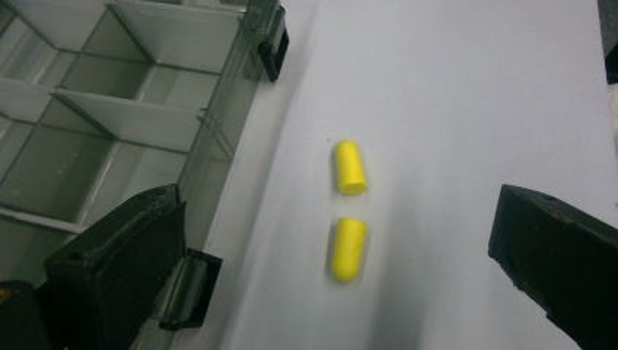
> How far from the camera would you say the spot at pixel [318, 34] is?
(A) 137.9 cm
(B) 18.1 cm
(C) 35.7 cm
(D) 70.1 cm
(B) 18.1 cm
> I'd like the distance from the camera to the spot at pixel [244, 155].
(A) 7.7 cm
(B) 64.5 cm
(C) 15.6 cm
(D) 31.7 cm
(C) 15.6 cm
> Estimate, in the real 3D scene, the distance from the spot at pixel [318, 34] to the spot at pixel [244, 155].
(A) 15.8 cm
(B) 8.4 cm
(B) 8.4 cm
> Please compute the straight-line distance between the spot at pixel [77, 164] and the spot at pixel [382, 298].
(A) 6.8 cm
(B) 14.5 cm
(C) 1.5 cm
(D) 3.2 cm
(B) 14.5 cm
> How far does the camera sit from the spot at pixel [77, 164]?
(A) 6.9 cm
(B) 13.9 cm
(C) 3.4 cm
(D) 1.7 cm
(B) 13.9 cm
